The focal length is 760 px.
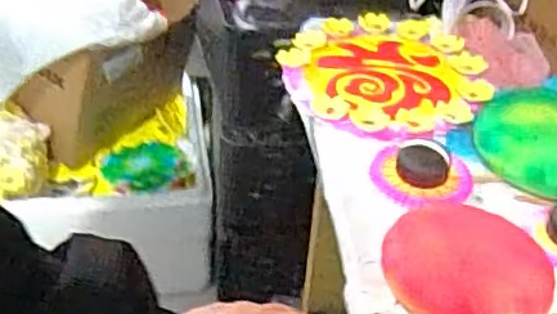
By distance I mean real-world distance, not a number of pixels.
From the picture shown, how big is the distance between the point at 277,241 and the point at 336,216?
17.51 inches

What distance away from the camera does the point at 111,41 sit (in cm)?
99.4

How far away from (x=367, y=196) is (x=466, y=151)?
11.1 centimetres

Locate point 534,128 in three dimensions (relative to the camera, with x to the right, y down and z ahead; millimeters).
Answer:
(205, -23, 611)

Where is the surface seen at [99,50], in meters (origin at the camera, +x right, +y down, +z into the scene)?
(-0.239, -0.142, 1.002)

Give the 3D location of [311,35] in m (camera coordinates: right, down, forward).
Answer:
(0.034, -0.124, 0.768)

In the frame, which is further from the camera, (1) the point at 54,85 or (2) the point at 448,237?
(1) the point at 54,85

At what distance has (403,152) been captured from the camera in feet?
1.968

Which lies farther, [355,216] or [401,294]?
[355,216]

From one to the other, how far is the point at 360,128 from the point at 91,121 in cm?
62.5

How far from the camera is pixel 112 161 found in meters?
1.172

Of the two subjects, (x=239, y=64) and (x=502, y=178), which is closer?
(x=502, y=178)

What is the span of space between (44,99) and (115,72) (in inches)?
5.64

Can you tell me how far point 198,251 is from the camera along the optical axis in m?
1.123

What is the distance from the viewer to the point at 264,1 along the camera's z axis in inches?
37.84

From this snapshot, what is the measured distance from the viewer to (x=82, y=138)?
119.4 centimetres

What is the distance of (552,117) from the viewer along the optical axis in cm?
61.7

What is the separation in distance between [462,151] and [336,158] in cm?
10.9

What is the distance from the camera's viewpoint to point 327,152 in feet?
2.116

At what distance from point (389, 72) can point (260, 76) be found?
18.9cm

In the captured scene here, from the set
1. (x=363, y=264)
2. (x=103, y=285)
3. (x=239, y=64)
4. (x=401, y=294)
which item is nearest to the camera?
(x=103, y=285)

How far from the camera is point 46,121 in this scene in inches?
45.79

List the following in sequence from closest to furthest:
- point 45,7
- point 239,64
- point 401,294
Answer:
1. point 401,294
2. point 239,64
3. point 45,7
